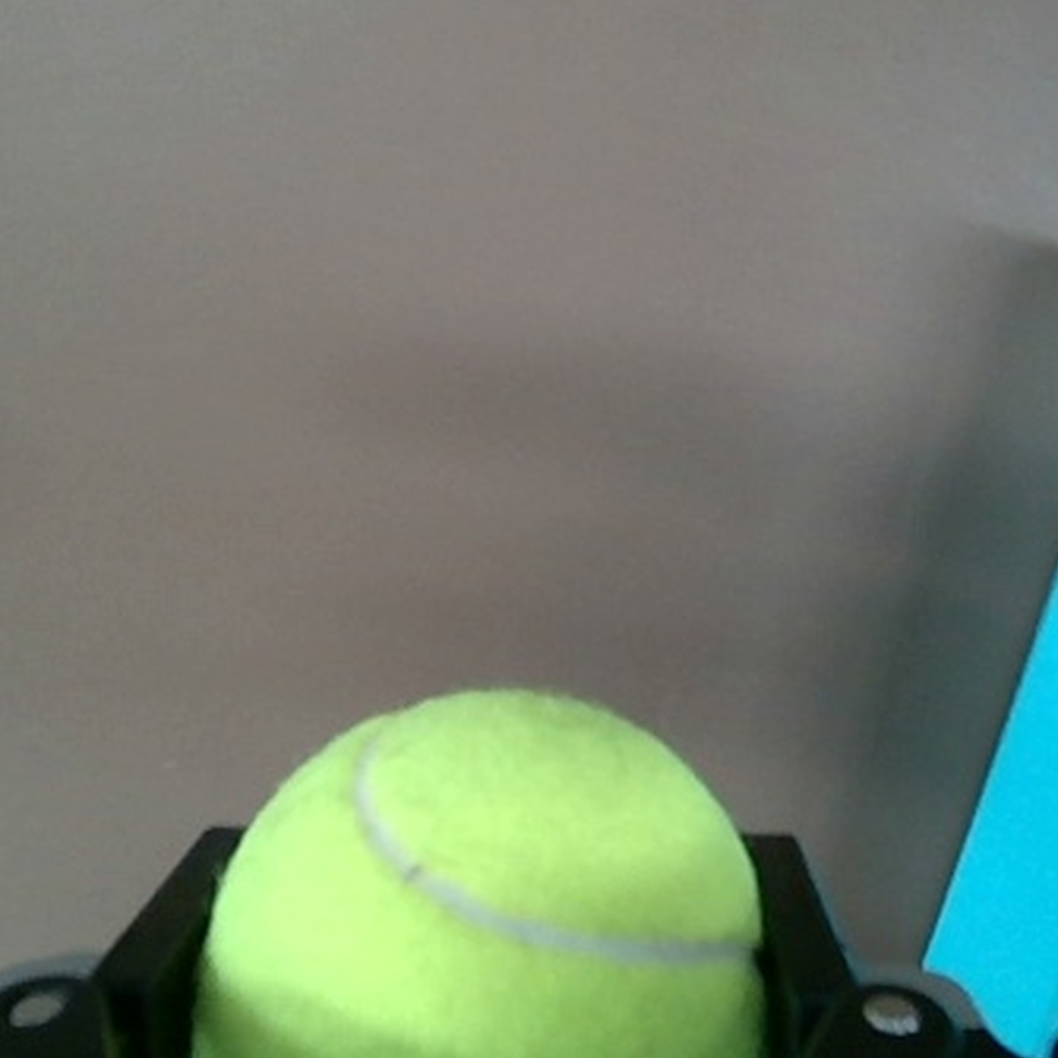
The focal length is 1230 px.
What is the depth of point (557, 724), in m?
0.14
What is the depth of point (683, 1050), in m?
0.12
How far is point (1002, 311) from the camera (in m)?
0.43
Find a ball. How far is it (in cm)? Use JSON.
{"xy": [491, 949], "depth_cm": 11.9}
